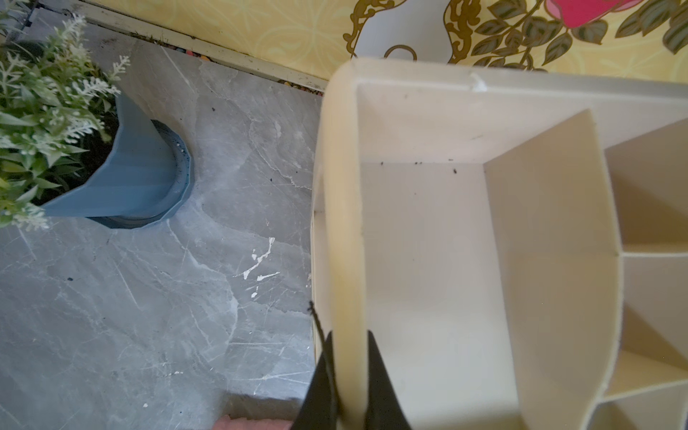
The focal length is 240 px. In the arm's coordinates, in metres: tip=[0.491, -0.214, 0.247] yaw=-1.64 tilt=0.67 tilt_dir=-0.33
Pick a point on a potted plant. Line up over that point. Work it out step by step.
Potted plant: pixel (123, 174)
Spot straight below the gripper: (346, 344)
Gap right in the image ≈ -0.173 m
Gap up in the image ≈ 0.099 m
Image right, in the arm's axes = (cos(yaw), sin(yaw)) = (cos(-1.64), sin(-1.64)) = (-0.069, -0.998)
Image up, in the arm's axes = (-sin(yaw), cos(yaw)) = (0.998, -0.069)
Move = gap right × image right + gap up × image up = -0.173 × (-0.069, -0.998) + 0.099 × (0.998, -0.069) = (0.111, 0.166) m
Goal = tip + move = (0.491, -0.214) + (0.111, 0.166) = (0.602, -0.048) m
Distance to move = √(0.111² + 0.166²) = 0.200 m
Lined up to begin with (within 0.02 m)? 0.200 ≥ 0.02, so no
